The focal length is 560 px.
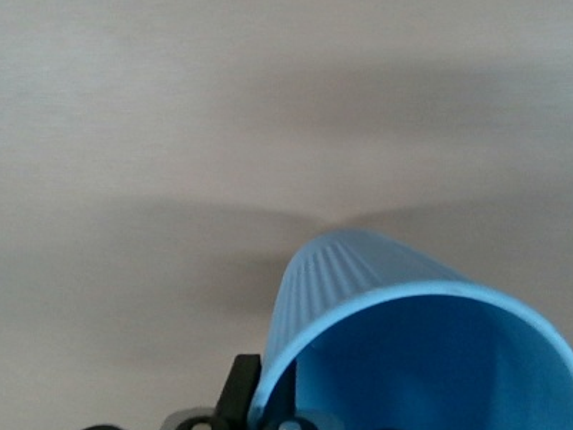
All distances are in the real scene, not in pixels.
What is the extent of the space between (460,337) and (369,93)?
0.354 feet

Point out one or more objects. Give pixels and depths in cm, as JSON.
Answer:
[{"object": "cup", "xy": [435, 382], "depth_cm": 20.7}]

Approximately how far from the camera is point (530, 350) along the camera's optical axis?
156 millimetres

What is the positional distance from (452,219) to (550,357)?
0.115 m

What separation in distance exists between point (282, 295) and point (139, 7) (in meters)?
0.132

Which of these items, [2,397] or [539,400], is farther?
[2,397]

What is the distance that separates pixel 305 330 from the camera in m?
0.124

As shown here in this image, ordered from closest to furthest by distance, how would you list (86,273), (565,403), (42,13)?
(565,403) → (42,13) → (86,273)

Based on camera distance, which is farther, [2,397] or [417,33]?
[2,397]

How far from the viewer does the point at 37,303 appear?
256 millimetres

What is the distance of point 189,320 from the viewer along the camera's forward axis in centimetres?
26.0

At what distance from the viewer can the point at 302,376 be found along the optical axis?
23.5 centimetres

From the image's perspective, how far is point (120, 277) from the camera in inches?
10.01

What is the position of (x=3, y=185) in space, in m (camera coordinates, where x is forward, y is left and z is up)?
(0.243, 0.124, 0.013)

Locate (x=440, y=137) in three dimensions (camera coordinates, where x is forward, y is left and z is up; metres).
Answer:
(0.244, -0.069, 0.034)

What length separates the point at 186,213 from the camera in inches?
9.78

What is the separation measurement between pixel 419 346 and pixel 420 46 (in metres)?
0.127

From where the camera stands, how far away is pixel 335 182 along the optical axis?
9.74 inches
